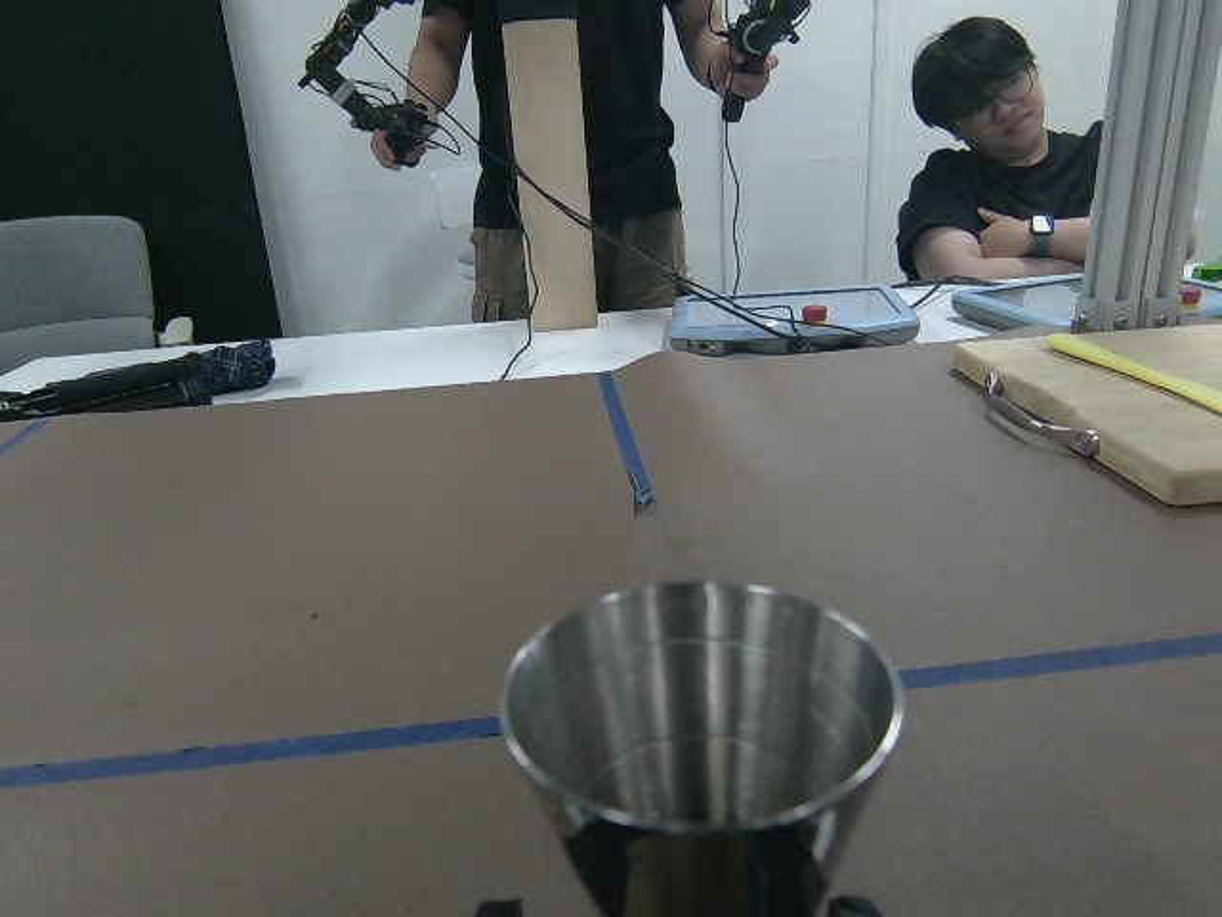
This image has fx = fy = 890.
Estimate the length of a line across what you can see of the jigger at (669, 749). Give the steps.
Actual span: about 4.9 cm
Edges: (510, 749), (890, 749)
Apparent span = 890 - 510 = 380 px
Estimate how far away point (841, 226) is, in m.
2.536
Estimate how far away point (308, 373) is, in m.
1.120
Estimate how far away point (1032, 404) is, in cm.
51.3
